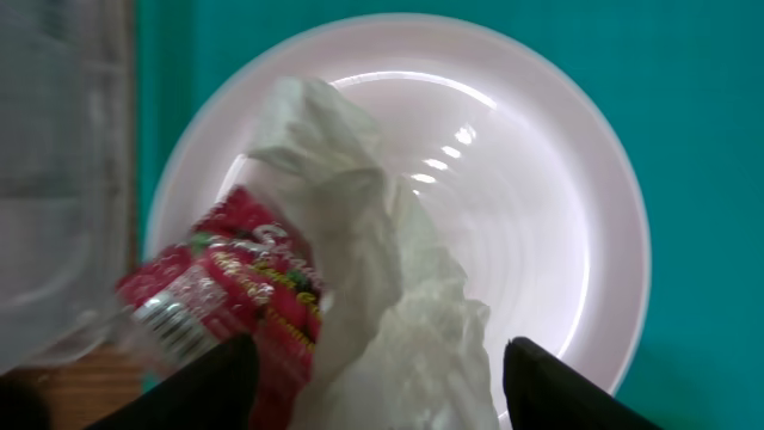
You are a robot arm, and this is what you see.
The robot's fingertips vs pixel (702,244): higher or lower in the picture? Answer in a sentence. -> In the picture, the robot's fingertips appear lower than pixel (702,244).
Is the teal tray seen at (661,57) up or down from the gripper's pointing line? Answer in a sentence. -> For pointing at the teal tray seen at (661,57), the required vertical shift in the end effector's frame is up.
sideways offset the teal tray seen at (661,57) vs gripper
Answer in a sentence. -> Centering the tool tip on the teal tray seen at (661,57) calls for a sideways translation of 4.9 in to the right.
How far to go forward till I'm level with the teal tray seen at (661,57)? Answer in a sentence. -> Moving straight along its axis, the tool tip reaches the level of the teal tray seen at (661,57) after 4.5 in.
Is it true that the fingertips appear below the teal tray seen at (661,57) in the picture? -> Yes.
